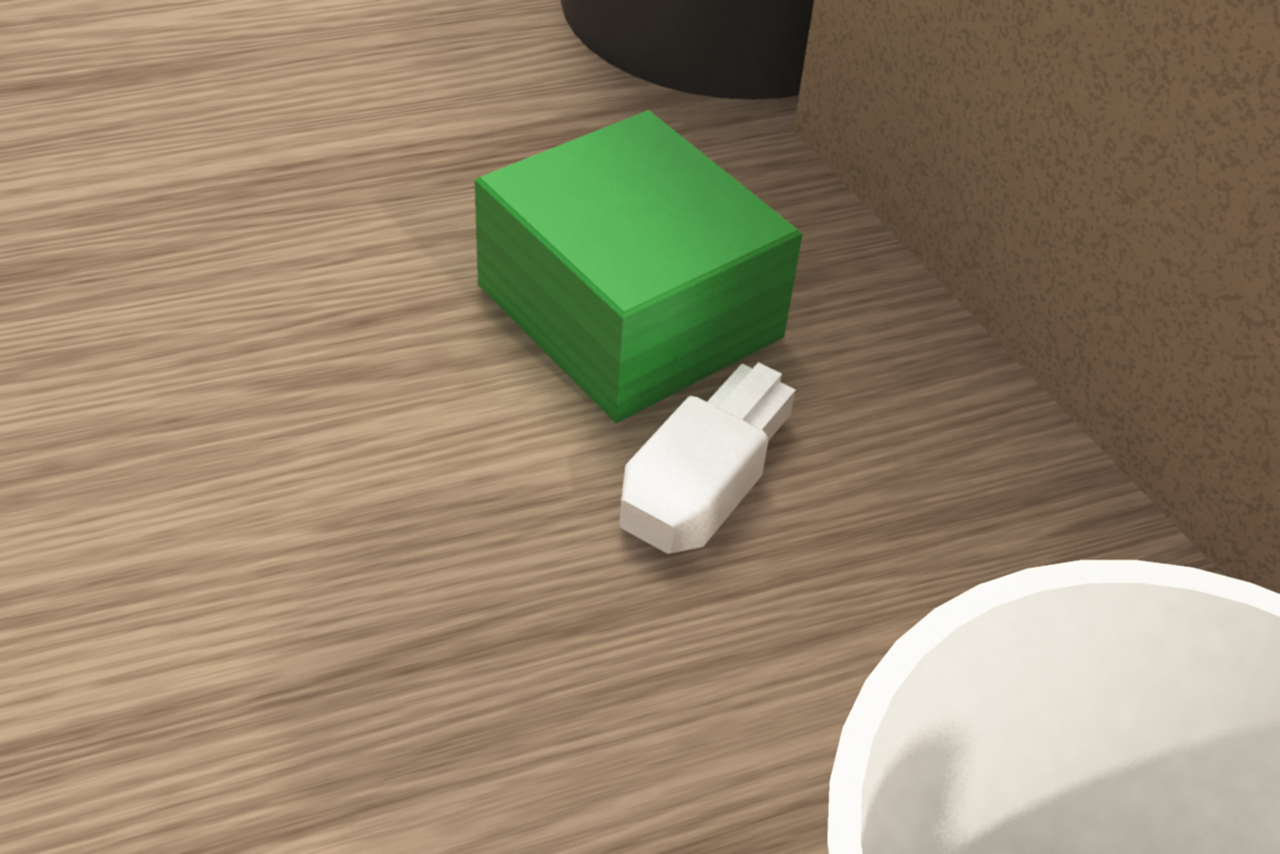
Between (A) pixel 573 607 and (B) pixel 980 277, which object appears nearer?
(A) pixel 573 607

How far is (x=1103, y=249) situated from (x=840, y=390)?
0.183ft

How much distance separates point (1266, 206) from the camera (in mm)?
225

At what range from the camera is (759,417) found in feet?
0.872

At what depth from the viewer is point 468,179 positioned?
0.324 meters

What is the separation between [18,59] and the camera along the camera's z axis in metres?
0.346

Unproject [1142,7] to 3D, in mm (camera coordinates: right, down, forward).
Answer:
(81, -68, 235)

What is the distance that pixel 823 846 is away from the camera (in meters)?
0.219

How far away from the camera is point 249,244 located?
0.305m

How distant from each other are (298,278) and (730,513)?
105 millimetres

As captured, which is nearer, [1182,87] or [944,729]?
[944,729]

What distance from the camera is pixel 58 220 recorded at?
1.006ft

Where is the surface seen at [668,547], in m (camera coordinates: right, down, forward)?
(0.005, 0.021, 0.251)

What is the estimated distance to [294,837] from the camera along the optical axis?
21.5 cm

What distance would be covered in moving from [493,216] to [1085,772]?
15.5cm

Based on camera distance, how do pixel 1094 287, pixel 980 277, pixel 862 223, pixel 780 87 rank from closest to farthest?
pixel 1094 287, pixel 980 277, pixel 862 223, pixel 780 87

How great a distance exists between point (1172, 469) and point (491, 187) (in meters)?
0.136

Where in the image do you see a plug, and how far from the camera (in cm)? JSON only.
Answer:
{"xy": [703, 461], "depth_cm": 25.4}
